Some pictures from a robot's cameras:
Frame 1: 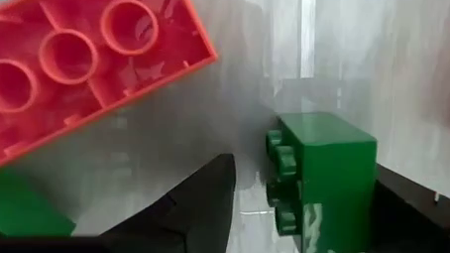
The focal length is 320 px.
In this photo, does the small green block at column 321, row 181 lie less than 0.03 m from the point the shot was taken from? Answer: nope
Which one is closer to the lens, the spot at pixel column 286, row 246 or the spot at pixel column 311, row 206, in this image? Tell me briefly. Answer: The spot at pixel column 311, row 206.
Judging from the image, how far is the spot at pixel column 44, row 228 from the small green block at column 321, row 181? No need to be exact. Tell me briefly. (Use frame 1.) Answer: Around 0.08 m, point to point.
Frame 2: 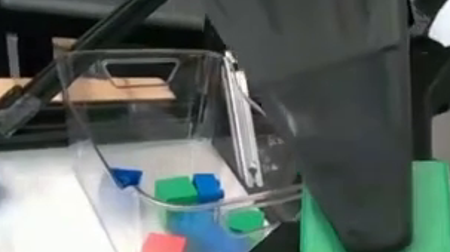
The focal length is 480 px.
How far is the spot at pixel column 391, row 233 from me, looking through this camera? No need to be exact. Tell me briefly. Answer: The depth is 0.08 m.
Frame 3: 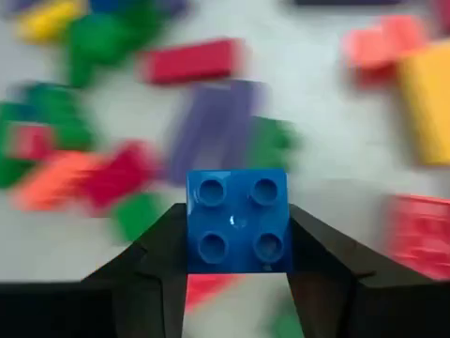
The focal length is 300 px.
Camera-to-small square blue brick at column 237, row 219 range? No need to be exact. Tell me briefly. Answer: Approximately 0.09 m.
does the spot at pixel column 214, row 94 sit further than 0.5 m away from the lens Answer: nope
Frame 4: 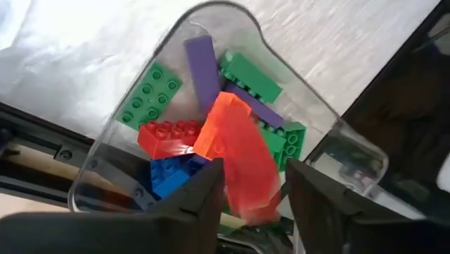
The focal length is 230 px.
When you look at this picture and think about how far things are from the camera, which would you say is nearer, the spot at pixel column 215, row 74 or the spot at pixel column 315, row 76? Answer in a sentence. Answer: The spot at pixel column 215, row 74 is the nearer one.
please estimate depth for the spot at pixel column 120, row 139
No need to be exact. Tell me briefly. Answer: 0.24 m or so.
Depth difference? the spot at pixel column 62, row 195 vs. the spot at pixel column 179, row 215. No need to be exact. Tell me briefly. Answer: Looks like 0.17 m.
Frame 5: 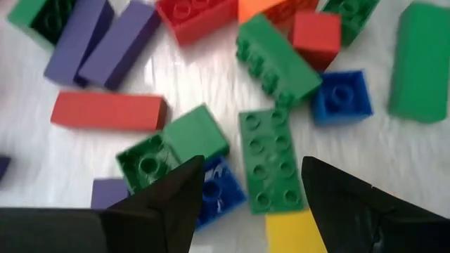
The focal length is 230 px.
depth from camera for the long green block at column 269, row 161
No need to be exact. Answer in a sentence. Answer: The long green block at column 269, row 161 sits about 0.14 m away.
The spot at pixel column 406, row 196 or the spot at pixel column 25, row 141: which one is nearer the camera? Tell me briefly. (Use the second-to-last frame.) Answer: That's the spot at pixel column 25, row 141.
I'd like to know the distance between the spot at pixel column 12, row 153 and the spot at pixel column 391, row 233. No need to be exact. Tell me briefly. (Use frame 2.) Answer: My estimate is 0.49 m.
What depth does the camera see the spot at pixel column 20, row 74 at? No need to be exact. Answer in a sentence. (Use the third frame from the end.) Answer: The spot at pixel column 20, row 74 sits about 0.32 m away.
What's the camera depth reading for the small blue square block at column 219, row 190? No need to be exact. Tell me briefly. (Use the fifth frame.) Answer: I'd say 0.13 m.
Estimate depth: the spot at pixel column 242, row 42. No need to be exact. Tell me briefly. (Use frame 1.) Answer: Roughly 0.10 m.
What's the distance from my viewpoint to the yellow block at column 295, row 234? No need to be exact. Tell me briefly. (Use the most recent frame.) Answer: Looks like 0.13 m.
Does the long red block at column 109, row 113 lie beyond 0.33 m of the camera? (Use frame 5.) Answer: nope
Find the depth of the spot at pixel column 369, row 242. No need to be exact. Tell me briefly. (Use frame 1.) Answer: 0.08 m.
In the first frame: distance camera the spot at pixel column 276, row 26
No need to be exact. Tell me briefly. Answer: It's roughly 0.10 m from the lens.
